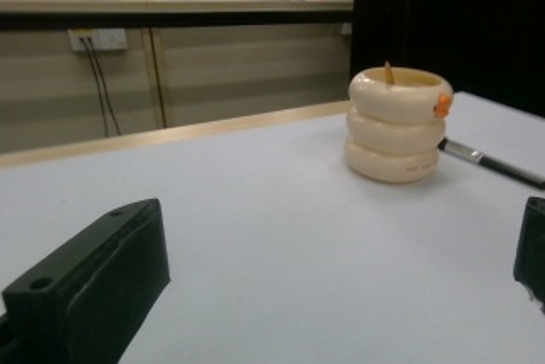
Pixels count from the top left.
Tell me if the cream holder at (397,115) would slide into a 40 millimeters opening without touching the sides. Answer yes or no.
No.

